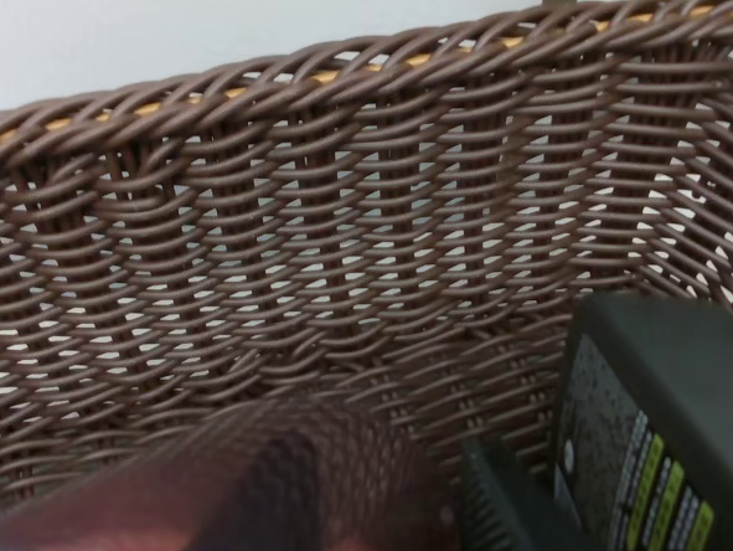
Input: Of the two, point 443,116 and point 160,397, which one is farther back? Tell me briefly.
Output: Point 160,397 is further.
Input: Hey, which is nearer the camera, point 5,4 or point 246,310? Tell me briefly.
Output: I'd say point 246,310.
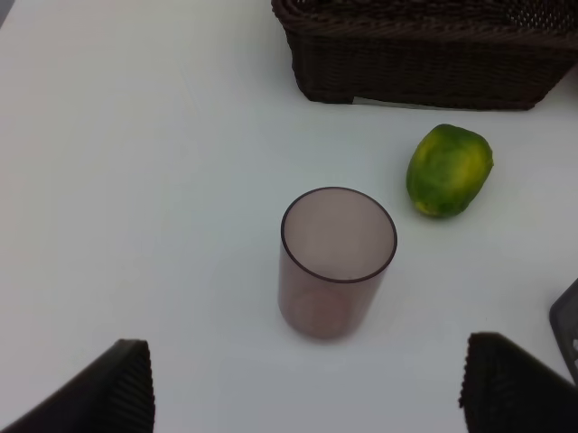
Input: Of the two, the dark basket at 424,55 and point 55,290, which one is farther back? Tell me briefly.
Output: The dark basket at 424,55 is further.
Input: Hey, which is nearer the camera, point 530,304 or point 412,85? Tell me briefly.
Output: I'd say point 530,304.
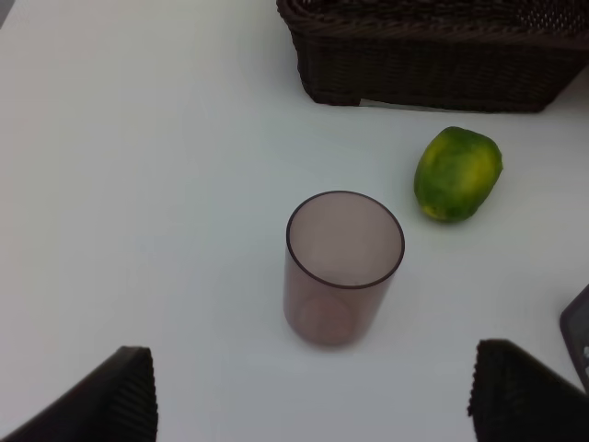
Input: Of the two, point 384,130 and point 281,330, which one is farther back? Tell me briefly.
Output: Point 384,130 is further.
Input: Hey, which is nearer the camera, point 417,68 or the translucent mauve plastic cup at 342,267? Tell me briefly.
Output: I'd say the translucent mauve plastic cup at 342,267.
